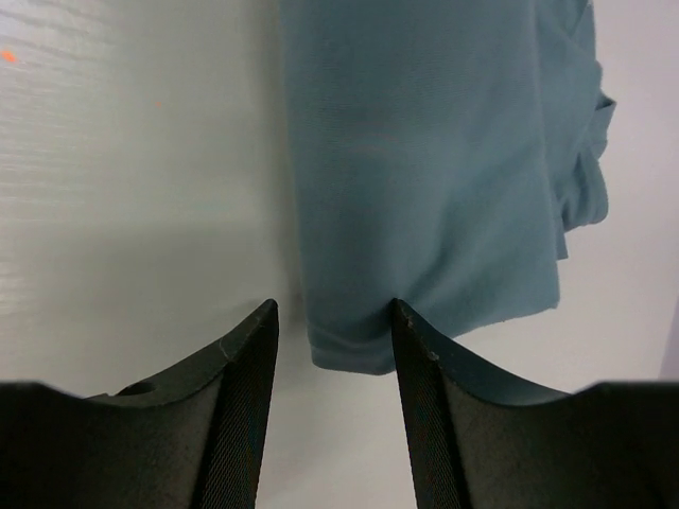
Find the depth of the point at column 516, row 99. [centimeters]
approx. 17.2cm
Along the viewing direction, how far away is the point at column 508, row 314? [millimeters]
approx. 185mm
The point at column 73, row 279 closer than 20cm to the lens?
yes
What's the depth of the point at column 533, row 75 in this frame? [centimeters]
approx. 17.5cm
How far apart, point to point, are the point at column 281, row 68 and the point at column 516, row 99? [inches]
approx. 3.8in
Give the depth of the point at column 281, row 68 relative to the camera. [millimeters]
approx. 149mm
